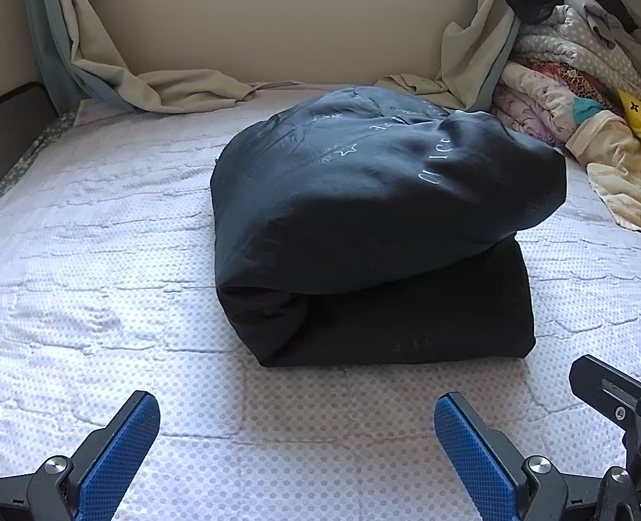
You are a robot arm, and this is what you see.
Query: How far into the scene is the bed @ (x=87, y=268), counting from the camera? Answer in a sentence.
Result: The bed @ (x=87, y=268) appears at a camera distance of 33.2 cm.
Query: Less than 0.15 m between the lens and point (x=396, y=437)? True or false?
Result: False
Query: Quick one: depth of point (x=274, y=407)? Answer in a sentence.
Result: The camera is separated from point (x=274, y=407) by 22.0 cm.
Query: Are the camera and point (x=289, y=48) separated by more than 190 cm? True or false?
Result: False
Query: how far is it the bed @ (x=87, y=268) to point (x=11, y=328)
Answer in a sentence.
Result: The actual distance between the bed @ (x=87, y=268) and point (x=11, y=328) is close to 12.5 cm.
